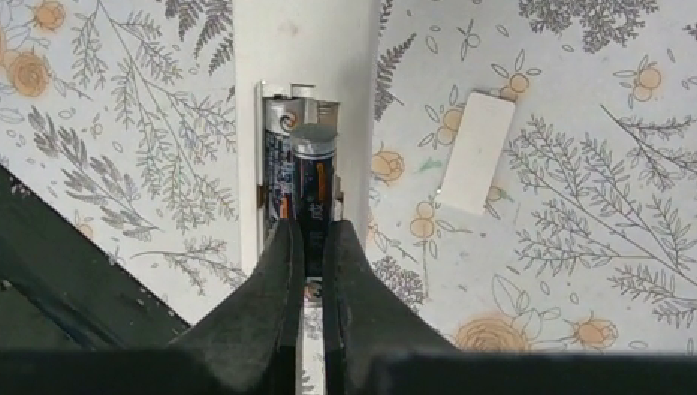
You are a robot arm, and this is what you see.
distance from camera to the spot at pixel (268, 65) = 16 cm
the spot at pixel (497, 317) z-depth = 36 cm
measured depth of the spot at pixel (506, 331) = 36 cm
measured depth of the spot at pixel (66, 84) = 38 cm
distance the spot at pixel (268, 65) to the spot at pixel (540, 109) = 21 cm
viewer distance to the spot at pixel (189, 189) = 38 cm
